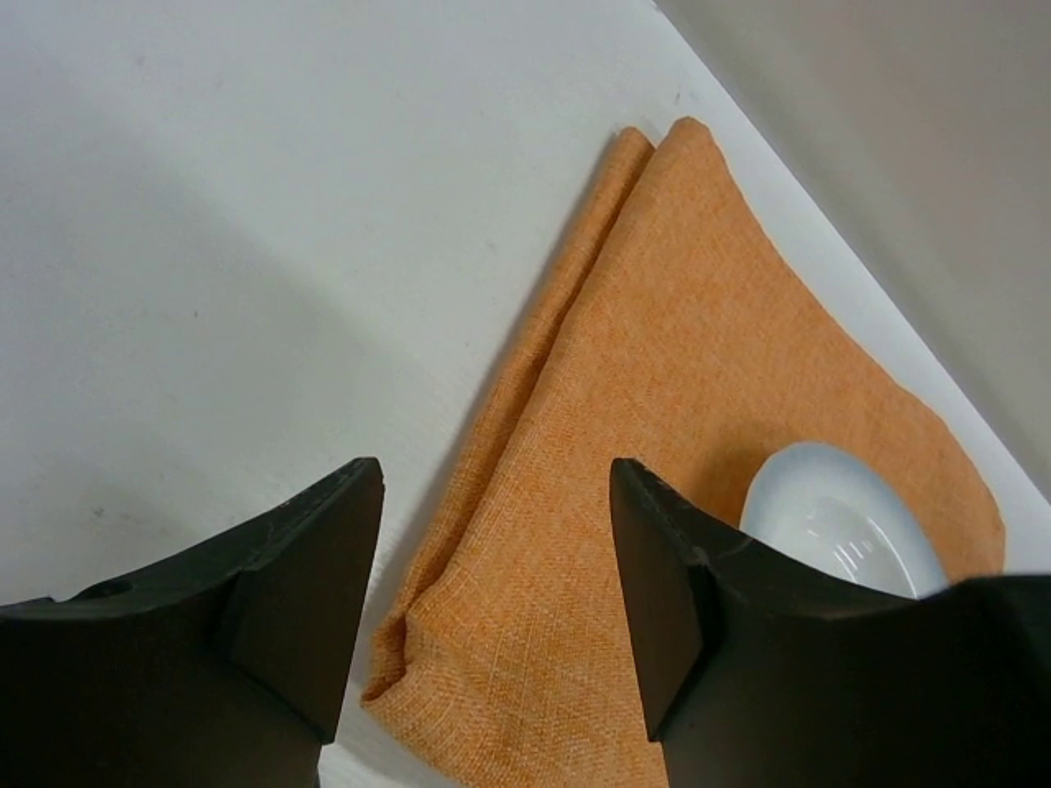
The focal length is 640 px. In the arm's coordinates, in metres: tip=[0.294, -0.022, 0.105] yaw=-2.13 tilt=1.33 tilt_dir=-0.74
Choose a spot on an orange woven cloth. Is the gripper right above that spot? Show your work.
Orange woven cloth: at (674, 348)
Where the gripper would land: (351, 538)
Offset right in the image ≈ 0.165 m
Offset up in the image ≈ 0.116 m
Image right, in the arm's axes = (cos(yaw), sin(yaw)) = (cos(-2.13), sin(-2.13)) = (-0.531, -0.848)
Image up, in the arm's axes = (-sin(yaw), cos(yaw)) = (0.848, -0.531)
Move = offset right × image right + offset up × image up = 0.165 × (-0.531, -0.848) + 0.116 × (0.848, -0.531) = (0.011, -0.202) m
Goal = tip + move = (0.294, -0.022) + (0.011, -0.202) = (0.305, -0.224) m
Distance to move = √(0.011² + (-0.202)²) = 0.202 m
Lined up (within 0.02 m)? 0.202 ≥ 0.02, so no
